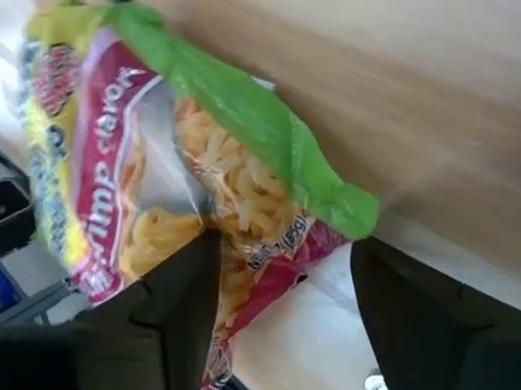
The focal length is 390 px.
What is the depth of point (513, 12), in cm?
7.0
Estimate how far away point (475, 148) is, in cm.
8.3
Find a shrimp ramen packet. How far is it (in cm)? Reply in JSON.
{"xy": [174, 152], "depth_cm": 9.9}
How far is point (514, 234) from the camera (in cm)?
8.5
